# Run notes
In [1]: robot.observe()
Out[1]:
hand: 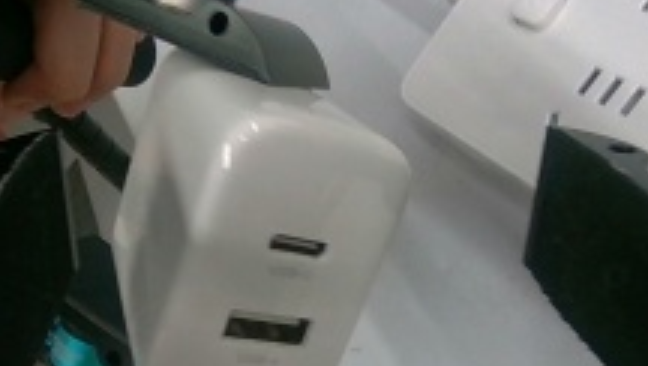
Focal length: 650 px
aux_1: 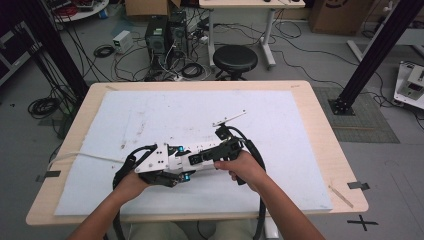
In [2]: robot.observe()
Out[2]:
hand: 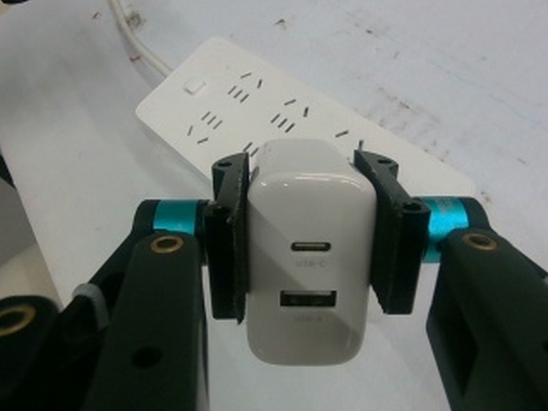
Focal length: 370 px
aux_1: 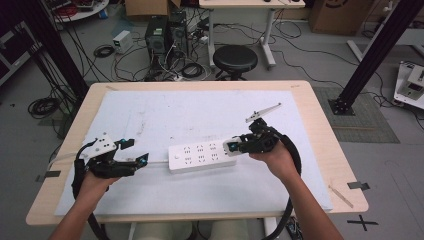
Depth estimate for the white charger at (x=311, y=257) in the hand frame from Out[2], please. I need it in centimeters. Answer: Approximately 9.5 cm
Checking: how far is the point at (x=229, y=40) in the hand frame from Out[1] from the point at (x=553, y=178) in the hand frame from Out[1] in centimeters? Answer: Approximately 5.7 cm
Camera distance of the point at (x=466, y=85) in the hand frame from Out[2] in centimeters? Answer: Approximately 24.2 cm
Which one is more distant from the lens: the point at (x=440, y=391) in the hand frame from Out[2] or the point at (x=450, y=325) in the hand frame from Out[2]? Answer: The point at (x=440, y=391) in the hand frame from Out[2]
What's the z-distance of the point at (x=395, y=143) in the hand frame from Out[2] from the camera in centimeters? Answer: Approximately 20.4 cm
